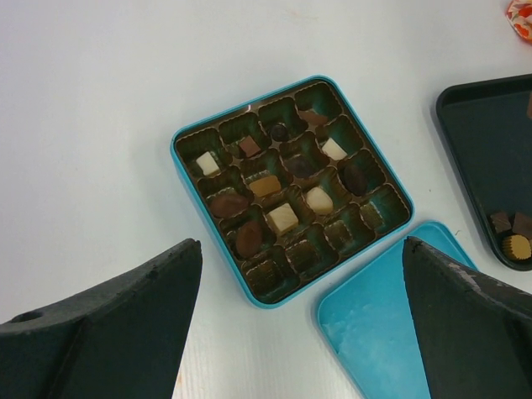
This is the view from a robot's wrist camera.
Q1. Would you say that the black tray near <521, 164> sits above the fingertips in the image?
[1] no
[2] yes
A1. [2]

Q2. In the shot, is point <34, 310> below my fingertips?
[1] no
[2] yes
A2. [2]

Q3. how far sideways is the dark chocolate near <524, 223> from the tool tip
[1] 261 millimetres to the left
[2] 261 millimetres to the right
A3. [2]

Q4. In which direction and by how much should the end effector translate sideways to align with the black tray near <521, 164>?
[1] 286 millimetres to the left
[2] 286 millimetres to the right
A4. [2]

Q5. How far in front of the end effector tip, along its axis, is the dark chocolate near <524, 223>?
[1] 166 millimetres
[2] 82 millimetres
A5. [1]

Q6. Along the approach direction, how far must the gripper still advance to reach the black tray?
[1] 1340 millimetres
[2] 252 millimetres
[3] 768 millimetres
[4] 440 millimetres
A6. [2]

